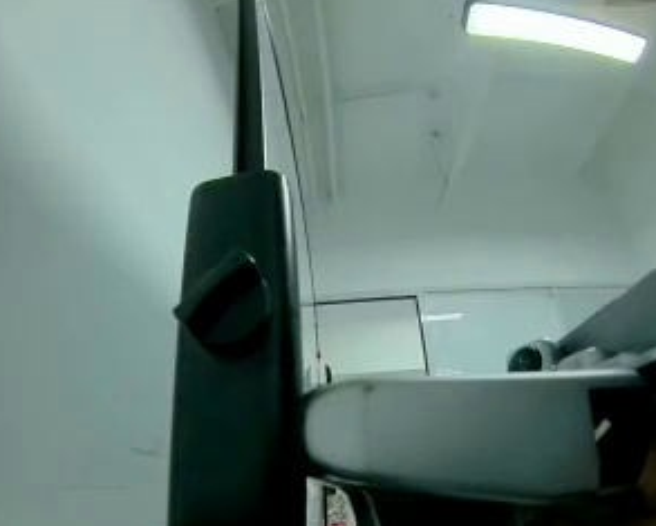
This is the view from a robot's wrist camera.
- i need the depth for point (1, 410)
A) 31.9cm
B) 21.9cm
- B
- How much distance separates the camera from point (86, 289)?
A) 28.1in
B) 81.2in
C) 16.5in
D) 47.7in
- C
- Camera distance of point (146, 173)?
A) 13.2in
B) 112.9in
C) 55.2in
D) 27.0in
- D
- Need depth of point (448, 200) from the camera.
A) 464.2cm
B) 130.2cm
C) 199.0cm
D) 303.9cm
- D
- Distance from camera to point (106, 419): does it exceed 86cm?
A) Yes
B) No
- B
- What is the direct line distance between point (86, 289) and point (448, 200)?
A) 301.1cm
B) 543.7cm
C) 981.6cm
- A
